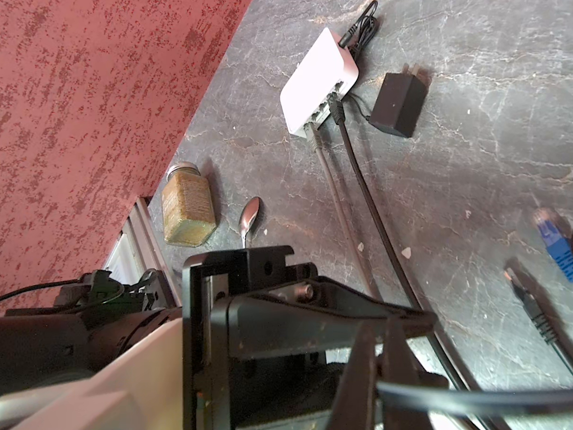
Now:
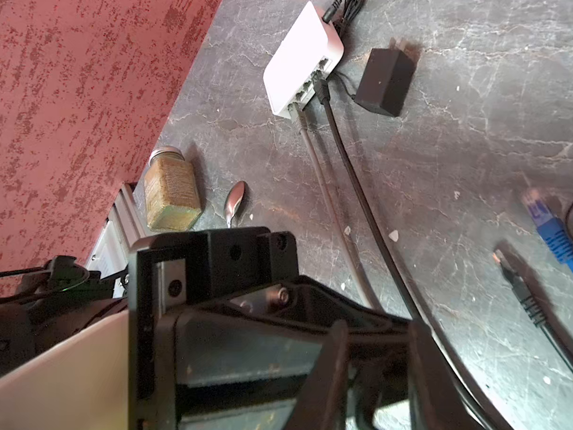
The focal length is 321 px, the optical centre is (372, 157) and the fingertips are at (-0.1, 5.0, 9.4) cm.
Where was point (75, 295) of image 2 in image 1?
[111, 308]
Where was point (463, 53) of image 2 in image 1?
[473, 79]
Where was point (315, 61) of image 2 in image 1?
[331, 83]
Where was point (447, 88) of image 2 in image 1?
[458, 111]
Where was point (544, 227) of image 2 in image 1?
[553, 246]
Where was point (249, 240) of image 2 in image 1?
[279, 258]
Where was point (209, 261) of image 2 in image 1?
[248, 275]
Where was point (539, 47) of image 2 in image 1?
[546, 75]
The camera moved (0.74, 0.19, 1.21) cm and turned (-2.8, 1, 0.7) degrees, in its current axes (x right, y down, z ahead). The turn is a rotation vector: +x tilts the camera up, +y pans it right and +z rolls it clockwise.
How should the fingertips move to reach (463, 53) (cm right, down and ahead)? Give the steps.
Match in image 1: (473, 79)
Lens distortion: small
With the camera's turn undone = (473, 79) rotated by (2.8, -1, -0.7) degrees = (467, 61)
Shift in y = 61 - 53 = 8 px, too small to triangulate
Estimated depth ~ 26.1 cm
Right of the camera ~ 7.4 cm
Down from the camera ~ -7.9 cm
From the fingertips = (right, down, depth) - fingertips = (7.4, -7.9, 26.1) - (-0.1, 5.0, 9.4) = (7.5, -12.9, 16.7) cm
Between the fingers? no
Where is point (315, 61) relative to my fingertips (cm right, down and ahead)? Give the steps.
Match in image 1: (331, 83)
Lens distortion: small
With the camera's turn undone = (331, 83) rotated by (2.8, -1, -0.7) degrees = (324, 67)
Shift in x = 324 - 315 = 9 px, too small to triangulate
Estimated depth ~ 31.7 cm
Right of the camera ~ -5.7 cm
Down from the camera ~ -8.9 cm
From the fingertips = (right, down, depth) - fingertips = (-5.7, -8.9, 31.7) - (-0.1, 5.0, 9.4) = (-5.6, -13.9, 22.3) cm
Between the fingers? no
